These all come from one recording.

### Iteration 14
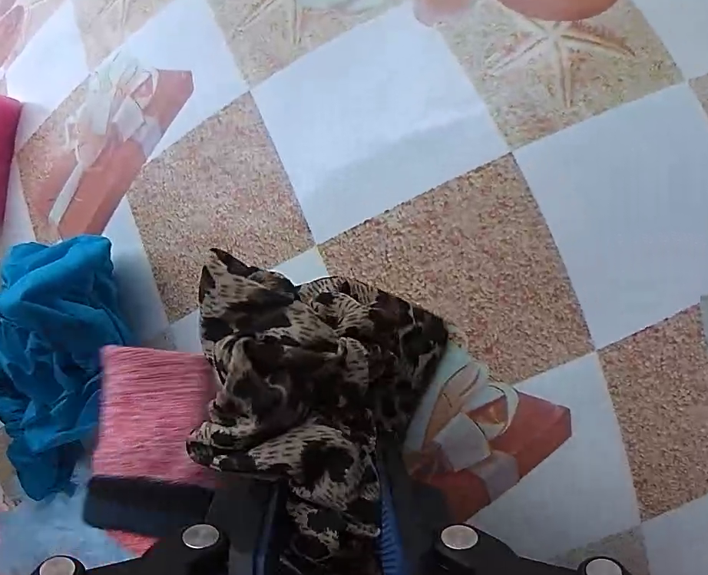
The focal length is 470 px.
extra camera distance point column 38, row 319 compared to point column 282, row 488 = 3 centimetres

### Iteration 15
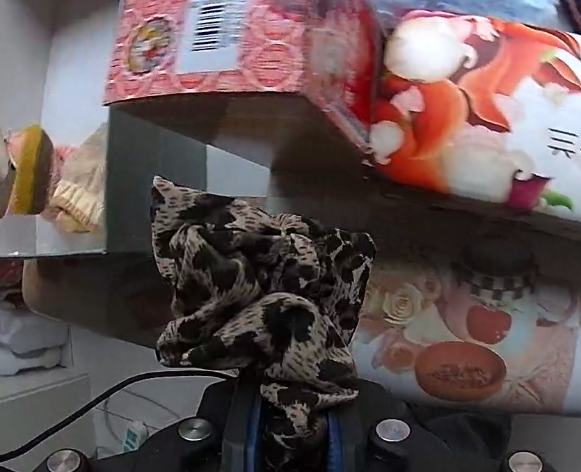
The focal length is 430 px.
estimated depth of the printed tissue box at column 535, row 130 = 16 centimetres

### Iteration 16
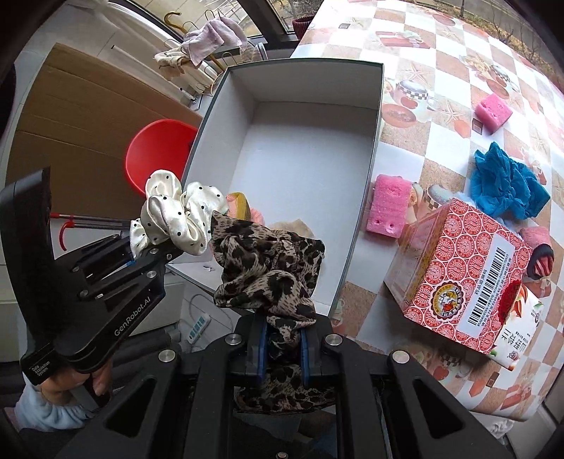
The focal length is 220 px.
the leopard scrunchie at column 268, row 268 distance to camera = 9 centimetres

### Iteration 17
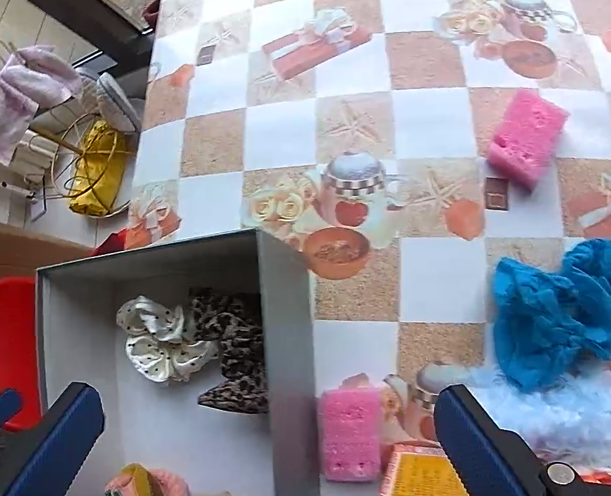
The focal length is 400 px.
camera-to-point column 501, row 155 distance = 27 centimetres
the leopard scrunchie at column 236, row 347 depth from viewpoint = 27 centimetres
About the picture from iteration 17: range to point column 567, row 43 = 28 centimetres
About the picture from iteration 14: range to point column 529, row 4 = 13 centimetres
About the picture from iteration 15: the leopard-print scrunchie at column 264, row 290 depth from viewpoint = 10 centimetres
